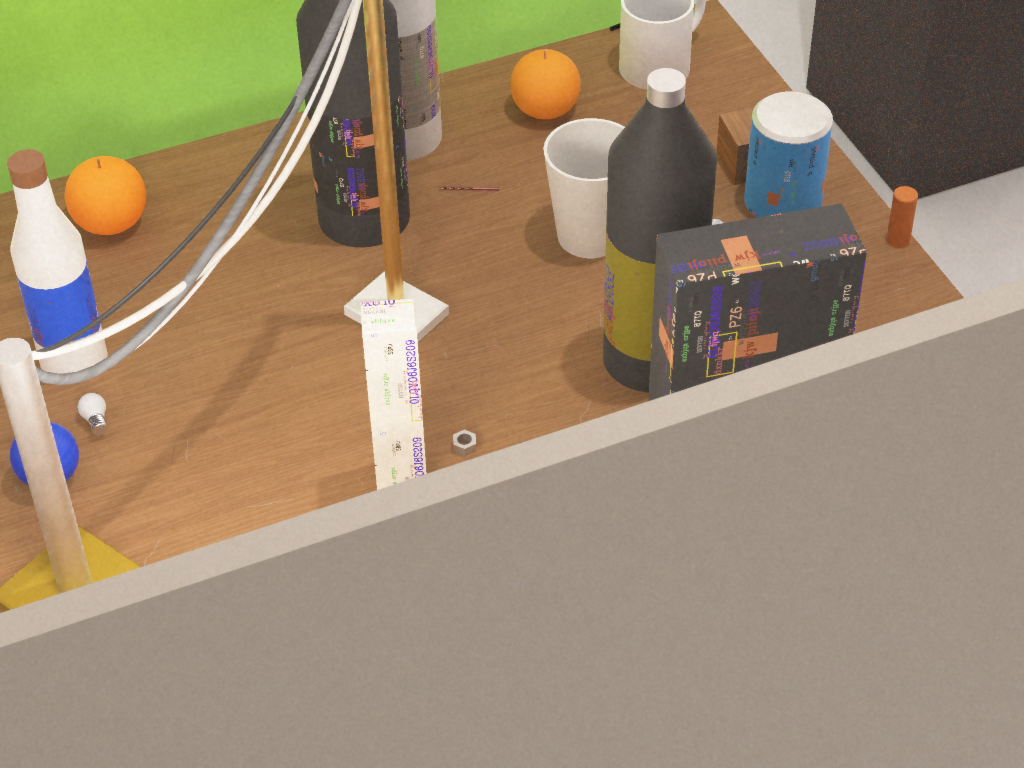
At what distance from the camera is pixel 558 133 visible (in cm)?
187.7

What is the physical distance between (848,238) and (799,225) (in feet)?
0.131

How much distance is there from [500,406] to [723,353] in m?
0.239

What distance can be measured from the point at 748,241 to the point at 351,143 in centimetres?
41.9

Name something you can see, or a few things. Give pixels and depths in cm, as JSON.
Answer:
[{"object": "nut", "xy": [464, 438], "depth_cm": 175.5}, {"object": "cup", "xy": [576, 195], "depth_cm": 184.5}]

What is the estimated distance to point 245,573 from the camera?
1.005 meters

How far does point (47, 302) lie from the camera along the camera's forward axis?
5.709 ft

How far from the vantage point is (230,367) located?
5.979 feet

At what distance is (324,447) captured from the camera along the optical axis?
1756 mm

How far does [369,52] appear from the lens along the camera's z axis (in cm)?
163.9

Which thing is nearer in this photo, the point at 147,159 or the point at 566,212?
the point at 566,212

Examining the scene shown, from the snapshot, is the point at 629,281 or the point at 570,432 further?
the point at 629,281

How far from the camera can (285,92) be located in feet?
7.078

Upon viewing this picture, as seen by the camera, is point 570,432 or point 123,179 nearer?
point 570,432

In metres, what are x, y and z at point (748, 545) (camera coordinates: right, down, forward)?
(0.135, 0.092, 1.168)

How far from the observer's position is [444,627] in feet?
3.620

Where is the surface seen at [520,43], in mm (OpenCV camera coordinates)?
(9, -373, 2241)

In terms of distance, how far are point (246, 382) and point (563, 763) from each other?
26.03 inches
